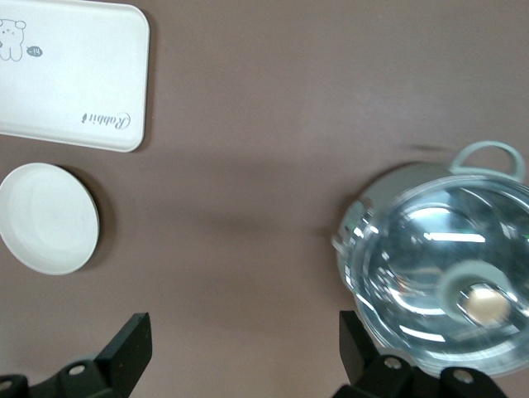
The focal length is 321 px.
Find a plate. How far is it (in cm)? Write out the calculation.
Position in the image: (48, 216)
Edge pixels: (49, 164), (49, 274)
Span in pixels = 274 − 164 = 110 px
Physical span ≈ 20.5 cm
Depth = focal length × physical span ÷ span in pixels = 321 × 20.5 ÷ 110 = 59.8 cm
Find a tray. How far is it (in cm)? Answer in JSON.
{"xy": [75, 75], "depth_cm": 51.4}
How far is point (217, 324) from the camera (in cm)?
56.4
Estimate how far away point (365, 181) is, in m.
0.480
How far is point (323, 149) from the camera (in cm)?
48.0
